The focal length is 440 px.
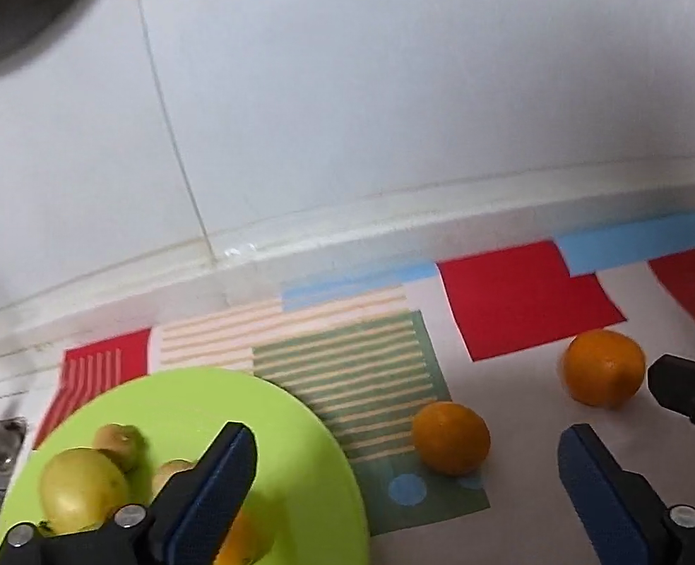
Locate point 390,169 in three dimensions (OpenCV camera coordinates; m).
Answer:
(0.027, -0.074, 0.277)

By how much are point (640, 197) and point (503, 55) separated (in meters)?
0.158

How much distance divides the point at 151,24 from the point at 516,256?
0.280 meters

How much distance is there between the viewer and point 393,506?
169 millimetres

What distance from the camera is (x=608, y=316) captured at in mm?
231

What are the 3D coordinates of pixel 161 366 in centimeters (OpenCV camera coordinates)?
(-12.6, 5.3, 26.8)

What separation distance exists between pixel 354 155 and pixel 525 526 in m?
0.229

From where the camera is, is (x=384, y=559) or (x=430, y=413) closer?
(x=384, y=559)

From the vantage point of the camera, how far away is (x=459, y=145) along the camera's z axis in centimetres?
27.0

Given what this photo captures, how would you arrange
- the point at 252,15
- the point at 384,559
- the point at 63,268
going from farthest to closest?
the point at 63,268 > the point at 252,15 > the point at 384,559

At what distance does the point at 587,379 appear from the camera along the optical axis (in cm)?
17.4

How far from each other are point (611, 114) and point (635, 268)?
116 millimetres

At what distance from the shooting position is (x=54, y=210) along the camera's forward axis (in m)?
0.261

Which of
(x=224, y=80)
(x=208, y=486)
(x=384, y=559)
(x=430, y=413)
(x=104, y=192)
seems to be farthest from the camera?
(x=104, y=192)

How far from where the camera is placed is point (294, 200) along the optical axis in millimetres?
283

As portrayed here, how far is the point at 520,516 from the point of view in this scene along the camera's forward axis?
0.494 ft

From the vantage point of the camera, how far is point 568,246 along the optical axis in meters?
0.276

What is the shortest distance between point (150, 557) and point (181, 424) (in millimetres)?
165

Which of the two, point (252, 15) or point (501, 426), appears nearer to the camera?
point (501, 426)

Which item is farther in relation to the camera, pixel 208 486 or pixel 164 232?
pixel 164 232

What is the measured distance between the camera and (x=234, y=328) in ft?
0.925

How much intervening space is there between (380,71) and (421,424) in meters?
0.199

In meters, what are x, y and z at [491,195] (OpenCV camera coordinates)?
(0.099, -0.062, 0.287)
